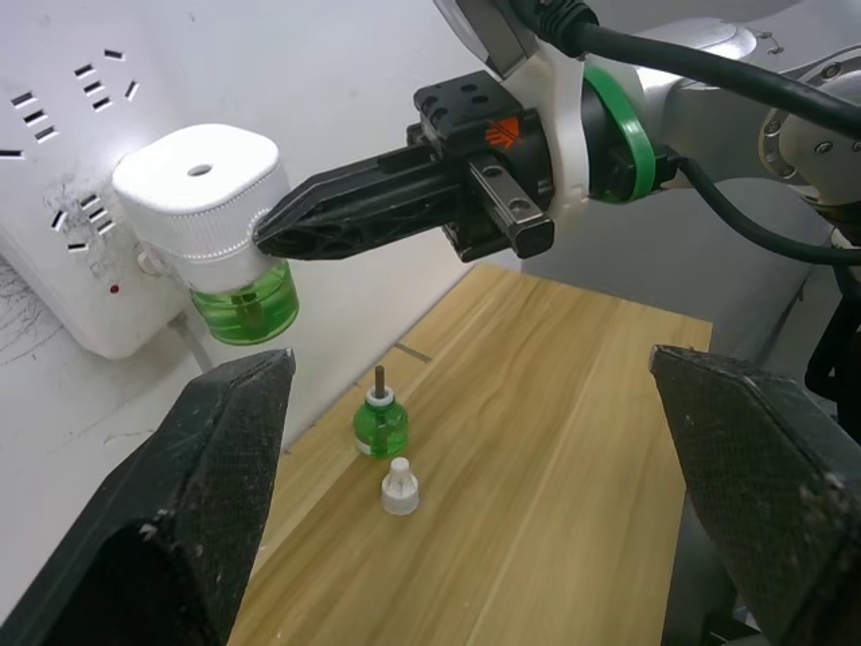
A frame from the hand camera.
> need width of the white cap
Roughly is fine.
3 cm
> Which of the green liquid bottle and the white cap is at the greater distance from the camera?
The white cap
